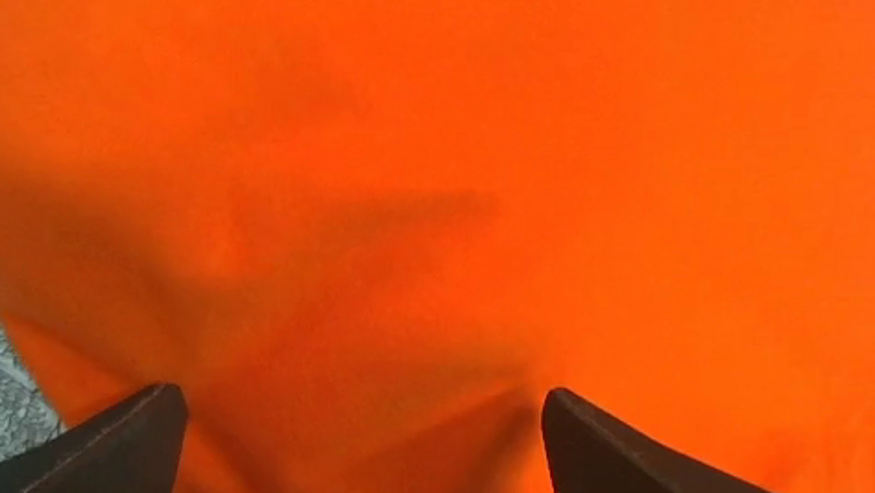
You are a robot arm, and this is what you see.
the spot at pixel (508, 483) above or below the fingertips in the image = below
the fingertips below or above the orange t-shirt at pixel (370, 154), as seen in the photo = below
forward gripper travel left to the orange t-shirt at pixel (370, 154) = 4cm
